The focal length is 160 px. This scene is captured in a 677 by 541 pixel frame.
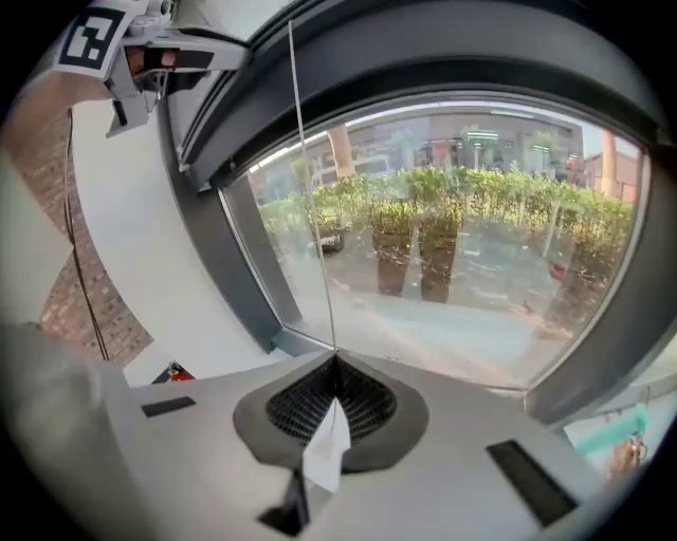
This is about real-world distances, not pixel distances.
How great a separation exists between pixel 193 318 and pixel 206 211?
0.317m

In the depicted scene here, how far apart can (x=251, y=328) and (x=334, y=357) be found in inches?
20.79

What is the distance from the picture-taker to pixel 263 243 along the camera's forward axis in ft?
1.591

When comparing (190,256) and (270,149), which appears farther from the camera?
(190,256)

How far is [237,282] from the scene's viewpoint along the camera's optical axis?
456mm

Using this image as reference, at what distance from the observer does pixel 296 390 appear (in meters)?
0.066

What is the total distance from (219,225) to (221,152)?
0.255 meters

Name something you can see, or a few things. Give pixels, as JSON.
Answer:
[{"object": "cord", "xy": [314, 212]}]

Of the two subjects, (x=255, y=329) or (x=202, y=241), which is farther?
(x=255, y=329)

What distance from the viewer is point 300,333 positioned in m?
0.571

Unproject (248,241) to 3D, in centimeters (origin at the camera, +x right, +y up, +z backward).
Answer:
(-28.4, 9.4, -45.6)

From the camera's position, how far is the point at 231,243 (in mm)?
422

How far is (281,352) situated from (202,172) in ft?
2.032

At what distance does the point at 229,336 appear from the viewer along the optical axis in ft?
1.527

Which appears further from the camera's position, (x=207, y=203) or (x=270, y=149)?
(x=207, y=203)

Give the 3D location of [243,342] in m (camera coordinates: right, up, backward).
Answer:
(-0.350, -0.263, -0.508)

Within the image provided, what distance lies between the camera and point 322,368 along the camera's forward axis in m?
0.091

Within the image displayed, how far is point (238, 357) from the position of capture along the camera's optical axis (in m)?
0.494
